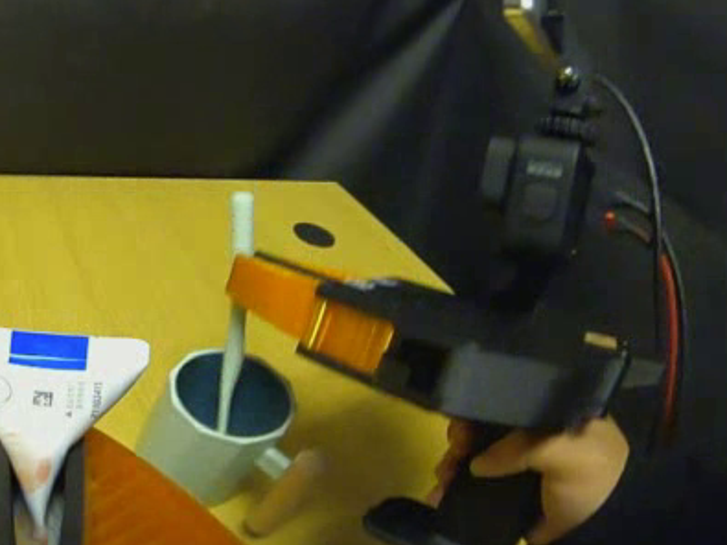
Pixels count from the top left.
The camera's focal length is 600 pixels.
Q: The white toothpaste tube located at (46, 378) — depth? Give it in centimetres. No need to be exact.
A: 12
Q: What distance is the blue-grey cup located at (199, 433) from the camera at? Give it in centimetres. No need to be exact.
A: 27
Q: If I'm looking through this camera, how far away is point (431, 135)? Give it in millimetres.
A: 960
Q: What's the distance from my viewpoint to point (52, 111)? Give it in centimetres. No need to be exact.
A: 57
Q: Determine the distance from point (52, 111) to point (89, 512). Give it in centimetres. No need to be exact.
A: 61
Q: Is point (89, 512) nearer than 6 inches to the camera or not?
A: yes
